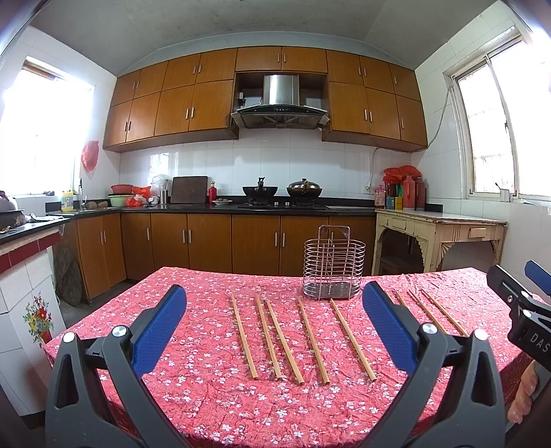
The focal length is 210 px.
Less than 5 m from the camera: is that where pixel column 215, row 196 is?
yes
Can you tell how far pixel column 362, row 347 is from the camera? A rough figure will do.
0.3 m
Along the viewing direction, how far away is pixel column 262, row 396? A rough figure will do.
0.2 m
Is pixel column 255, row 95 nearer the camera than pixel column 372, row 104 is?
no
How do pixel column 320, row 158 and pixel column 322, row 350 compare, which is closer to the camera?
pixel column 322, row 350
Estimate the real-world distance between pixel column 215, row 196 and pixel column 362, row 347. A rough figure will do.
2.0 m
